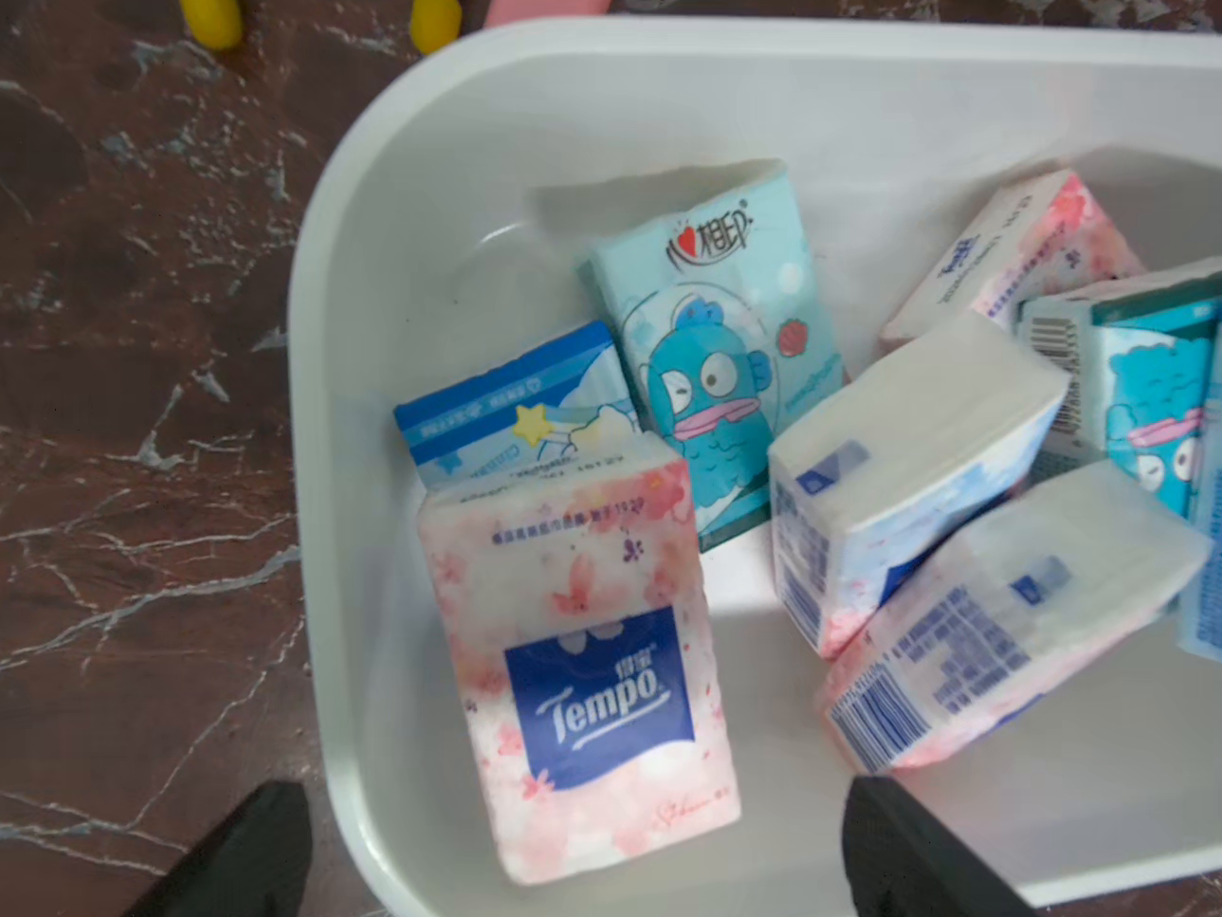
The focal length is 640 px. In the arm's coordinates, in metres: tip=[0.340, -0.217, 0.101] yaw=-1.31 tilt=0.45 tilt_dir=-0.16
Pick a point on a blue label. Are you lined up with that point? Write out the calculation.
Blue label: at (605, 698)
Going straight down, the gripper lands at: (547, 713)
Gap right in the picture ≈ 0.012 m
Gap up in the picture ≈ 0.002 m
Picture right, in the arm's axes = (cos(yaw), sin(yaw)) = (cos(-1.31), sin(-1.31)) = (0.258, -0.966)
Picture up, in the arm's axes = (-sin(yaw), cos(yaw)) = (0.966, 0.258)
Move = gap right * picture right + gap up * picture up = 0.012 * (0.258, -0.966) + 0.002 * (0.966, 0.258) = (0.005, -0.011) m
New position = tip + move = (0.340, -0.217) + (0.005, -0.011) = (0.345, -0.228) m
Distance to move = sqrt(0.005^2 + (-0.011)^2) = 0.012 m
Lined up (within 0.02 m)? 0.012 < 0.02, so yes
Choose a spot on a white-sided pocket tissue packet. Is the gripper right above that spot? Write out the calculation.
White-sided pocket tissue packet: at (1066, 568)
Going straight down, the gripper lands at: (547, 713)
Gap right in the picture ≈ 0.097 m
Gap up in the picture ≈ 0.026 m
Picture right, in the arm's axes = (cos(yaw), sin(yaw)) = (cos(-1.31), sin(-1.31)) = (0.258, -0.966)
Picture up, in the arm's axes = (-sin(yaw), cos(yaw)) = (0.966, 0.258)
Move = gap right * picture right + gap up * picture up = 0.097 * (0.258, -0.966) + 0.026 * (0.966, 0.258) = (0.050, -0.087) m
New position = tip + move = (0.340, -0.217) + (0.050, -0.087) = (0.390, -0.304) m
Distance to move = sqrt(0.050^2 + (-0.087)^2) = 0.100 m
Lined up (within 0.02 m)? 0.100 >= 0.02, so no
